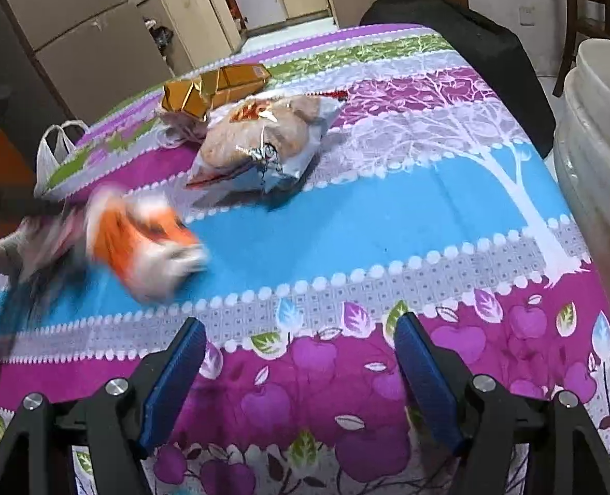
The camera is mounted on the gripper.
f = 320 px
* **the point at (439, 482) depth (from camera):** 80 mm.
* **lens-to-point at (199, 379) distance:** 129 mm.
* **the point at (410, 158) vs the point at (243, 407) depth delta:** 58 mm.
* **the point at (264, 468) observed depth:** 100 mm.
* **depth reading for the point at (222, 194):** 202 mm.
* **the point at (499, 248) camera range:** 127 mm.
